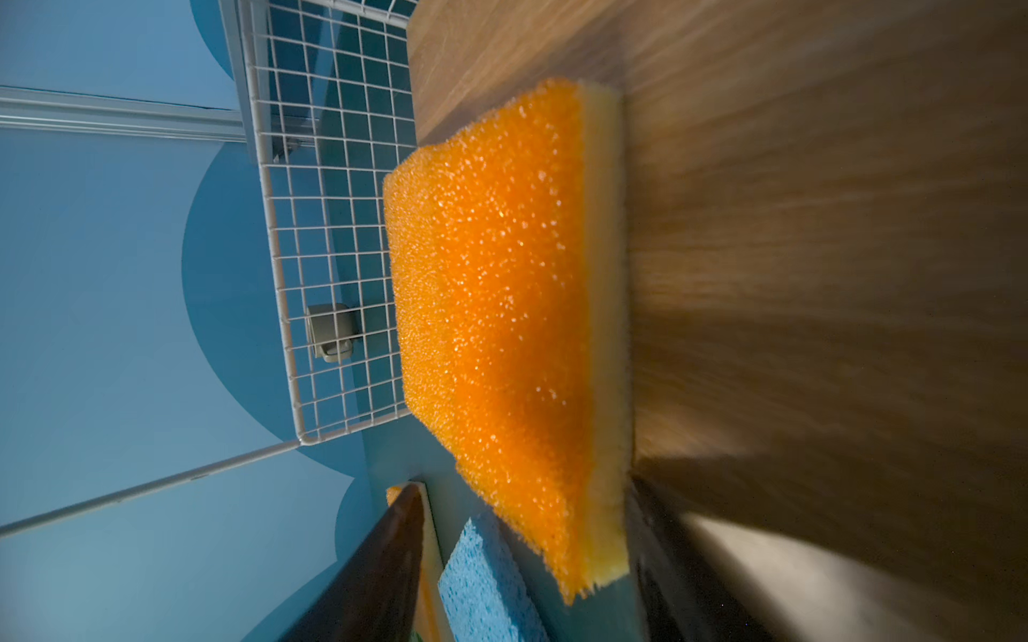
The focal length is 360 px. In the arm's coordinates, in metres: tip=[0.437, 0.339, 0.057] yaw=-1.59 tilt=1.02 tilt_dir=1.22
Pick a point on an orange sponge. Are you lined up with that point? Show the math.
Orange sponge: pixel (505, 204)
Spot straight below the gripper: (534, 488)
Gap right in the picture ≈ -0.010 m
Gap up in the picture ≈ 0.071 m
Picture right, in the arm's axes = (cos(yaw), sin(yaw)) = (cos(-1.59), sin(-1.59)) = (-0.019, -1.000)
Picture up, in the arm's axes = (-sin(yaw), cos(yaw)) = (1.000, -0.019)
Move = gap right × picture right + gap up × picture up = -0.010 × (-0.019, -1.000) + 0.071 × (1.000, -0.019) = (0.071, 0.009) m
Target = tip + move = (0.437, 0.339) + (0.071, 0.009) = (0.508, 0.348) m
Distance to move = √(0.071² + 0.009²) = 0.072 m
Lined up (within 0.02 m)? 0.072 ≥ 0.02, so no
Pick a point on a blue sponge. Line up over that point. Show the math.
Blue sponge: pixel (490, 609)
Spot straight below the gripper: (534, 488)
Gap right in the picture ≈ -0.065 m
Gap up in the picture ≈ -0.116 m
Picture right, in the arm's axes = (cos(yaw), sin(yaw)) = (cos(-1.59), sin(-1.59)) = (-0.019, -1.000)
Picture up, in the arm's axes = (-sin(yaw), cos(yaw)) = (1.000, -0.019)
Move = gap right × picture right + gap up × picture up = -0.065 × (-0.019, -1.000) + (-0.116) × (1.000, -0.019) = (-0.115, 0.067) m
Target = tip + move = (0.437, 0.339) + (-0.115, 0.067) = (0.322, 0.406) m
Distance to move = √((-0.115)² + 0.067²) = 0.133 m
Already lined up (within 0.02 m)? 0.133 ≥ 0.02, so no
